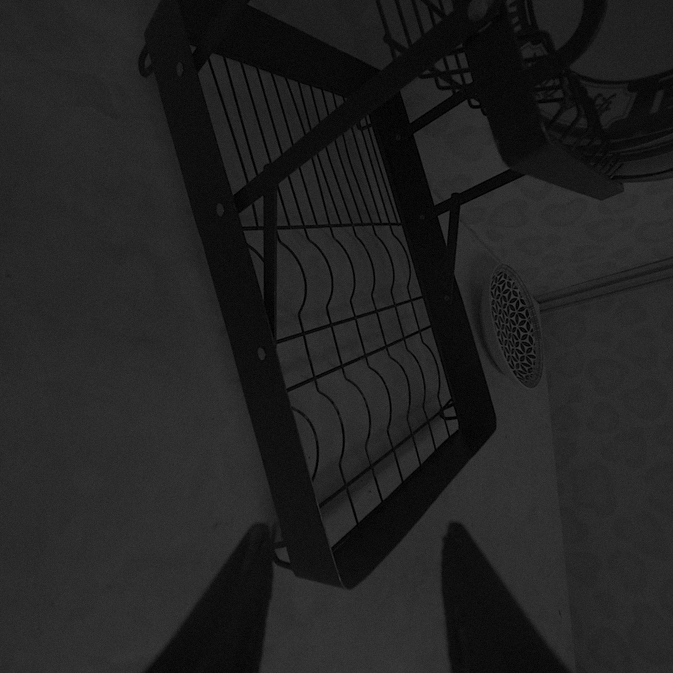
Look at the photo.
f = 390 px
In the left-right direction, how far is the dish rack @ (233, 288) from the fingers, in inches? 3.3 in left
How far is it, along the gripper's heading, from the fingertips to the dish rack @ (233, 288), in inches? 7.4 in
